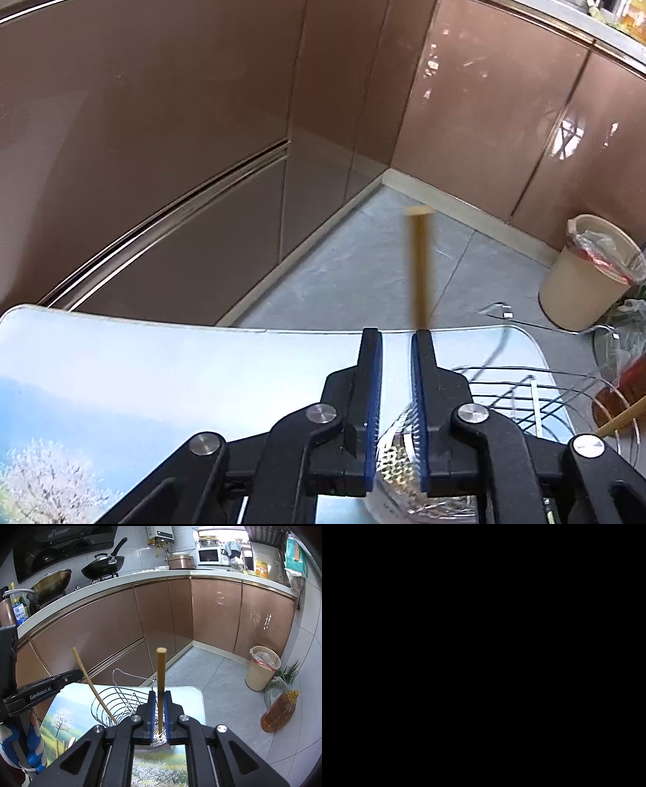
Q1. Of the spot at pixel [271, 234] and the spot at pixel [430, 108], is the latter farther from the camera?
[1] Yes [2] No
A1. [1]

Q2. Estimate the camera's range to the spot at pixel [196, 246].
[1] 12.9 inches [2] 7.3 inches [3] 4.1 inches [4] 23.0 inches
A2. [4]

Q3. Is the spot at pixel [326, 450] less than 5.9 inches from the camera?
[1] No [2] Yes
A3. [2]

